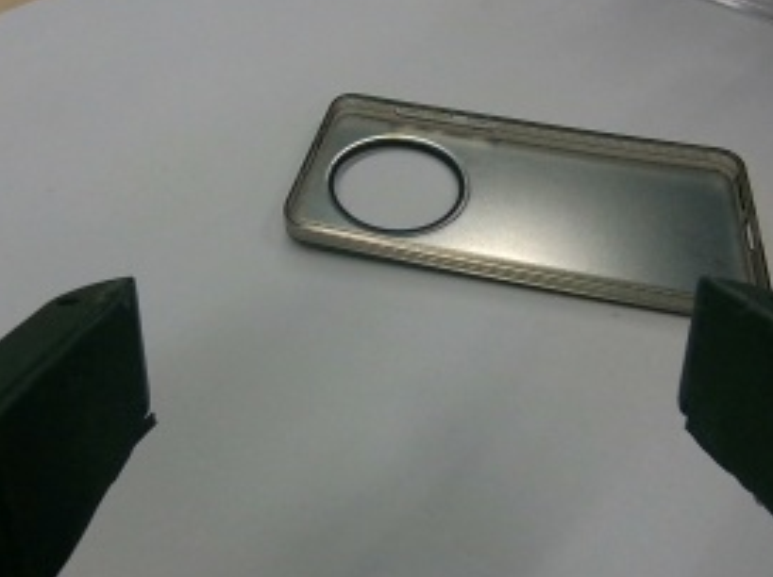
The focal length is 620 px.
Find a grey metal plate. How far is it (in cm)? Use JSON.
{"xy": [601, 216], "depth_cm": 23.2}
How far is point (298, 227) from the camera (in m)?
0.228
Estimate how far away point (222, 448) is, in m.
0.174
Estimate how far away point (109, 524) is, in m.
0.160
